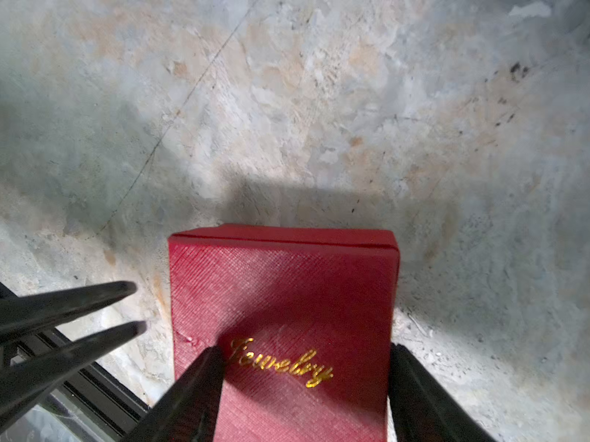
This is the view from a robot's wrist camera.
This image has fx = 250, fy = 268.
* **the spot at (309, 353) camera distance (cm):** 9
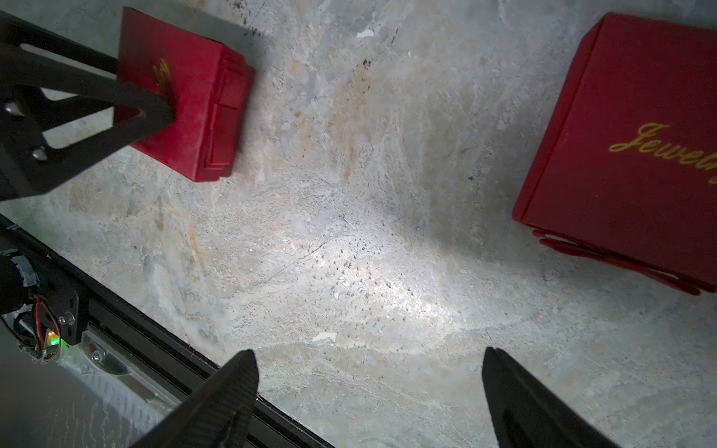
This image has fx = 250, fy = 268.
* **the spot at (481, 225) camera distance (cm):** 16
